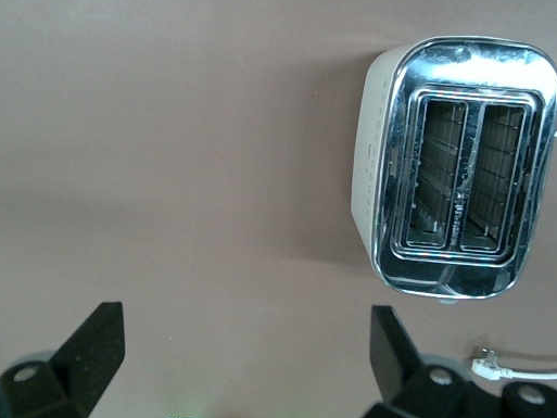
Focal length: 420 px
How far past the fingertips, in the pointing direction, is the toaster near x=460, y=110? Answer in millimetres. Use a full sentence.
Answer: Along the tool axis, the toaster near x=460, y=110 sits beyond the tool tip by 231 mm.
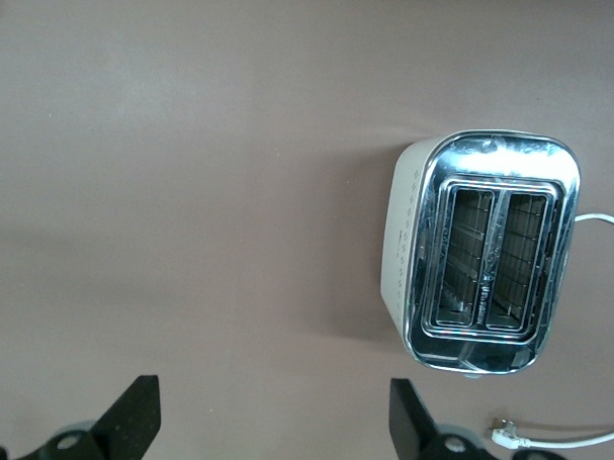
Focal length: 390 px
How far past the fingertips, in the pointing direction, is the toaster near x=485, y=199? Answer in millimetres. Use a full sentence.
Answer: Along the tool axis, the toaster near x=485, y=199 sits beyond the tool tip by 235 mm.
